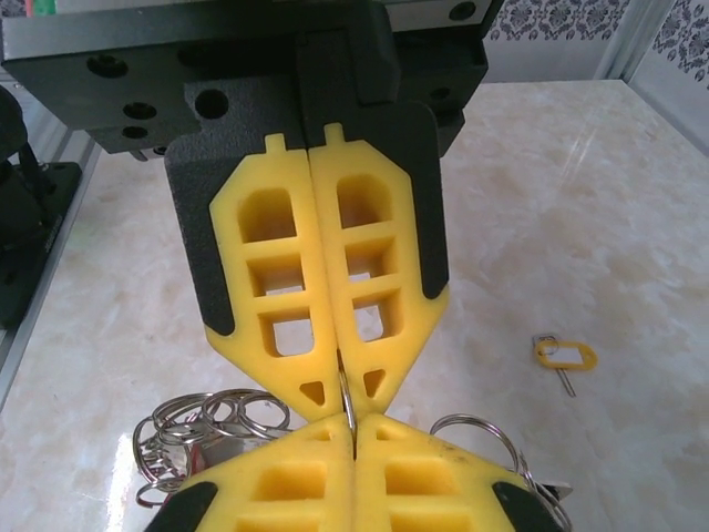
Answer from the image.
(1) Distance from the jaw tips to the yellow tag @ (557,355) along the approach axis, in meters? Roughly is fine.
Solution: 0.20 meters forward.
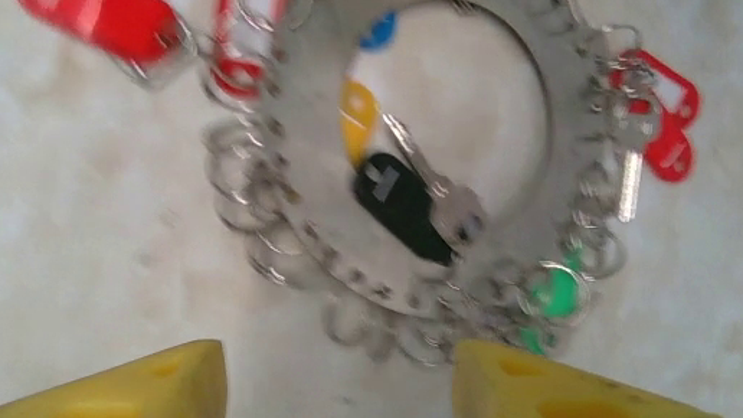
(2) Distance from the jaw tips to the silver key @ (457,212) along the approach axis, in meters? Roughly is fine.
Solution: 0.10 meters forward.
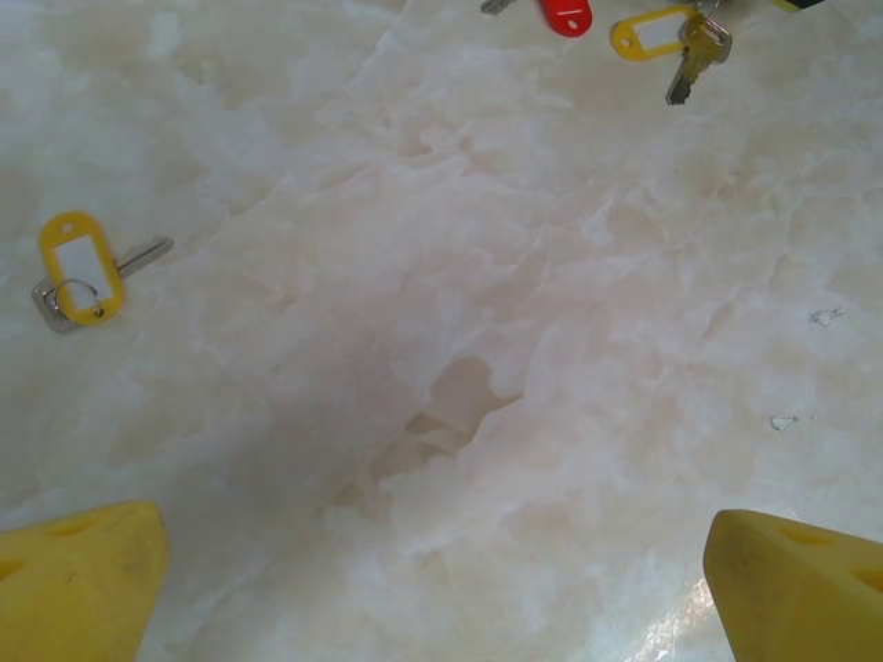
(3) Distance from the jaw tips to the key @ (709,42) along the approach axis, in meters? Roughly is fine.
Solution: 0.23 meters forward.
